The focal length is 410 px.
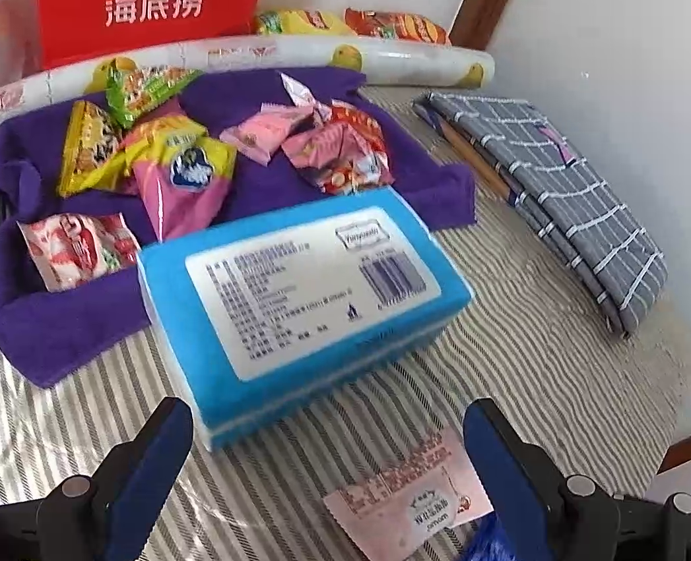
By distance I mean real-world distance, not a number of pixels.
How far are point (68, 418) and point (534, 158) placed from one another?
1.668ft

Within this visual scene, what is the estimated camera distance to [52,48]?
0.849 ft

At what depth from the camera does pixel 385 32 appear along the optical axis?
1.692ft

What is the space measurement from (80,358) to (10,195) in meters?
0.134

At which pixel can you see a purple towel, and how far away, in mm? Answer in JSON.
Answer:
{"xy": [72, 325], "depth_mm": 171}

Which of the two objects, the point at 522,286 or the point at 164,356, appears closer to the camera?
the point at 164,356

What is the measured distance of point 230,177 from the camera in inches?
10.28

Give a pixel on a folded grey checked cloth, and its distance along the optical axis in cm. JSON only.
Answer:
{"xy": [567, 187], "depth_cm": 43.0}

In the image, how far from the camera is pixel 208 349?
154 millimetres

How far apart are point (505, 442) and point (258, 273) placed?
13.0cm

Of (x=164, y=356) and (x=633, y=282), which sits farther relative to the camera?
(x=633, y=282)

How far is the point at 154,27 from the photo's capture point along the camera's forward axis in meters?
0.307

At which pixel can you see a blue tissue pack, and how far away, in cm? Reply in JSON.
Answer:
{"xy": [300, 286], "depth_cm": 18.4}

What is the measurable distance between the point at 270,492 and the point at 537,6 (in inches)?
31.67

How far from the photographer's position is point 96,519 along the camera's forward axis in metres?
0.058

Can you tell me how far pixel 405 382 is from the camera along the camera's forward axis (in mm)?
237

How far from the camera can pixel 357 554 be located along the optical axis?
0.556 ft

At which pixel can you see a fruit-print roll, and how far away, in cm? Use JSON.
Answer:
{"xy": [402, 59], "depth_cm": 45.4}

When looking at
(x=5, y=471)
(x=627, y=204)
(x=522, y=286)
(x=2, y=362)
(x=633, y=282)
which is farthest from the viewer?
(x=627, y=204)

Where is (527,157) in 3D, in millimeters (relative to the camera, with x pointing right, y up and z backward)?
(210, 143, -420)

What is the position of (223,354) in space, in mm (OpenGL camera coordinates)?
(-49, -30, -155)
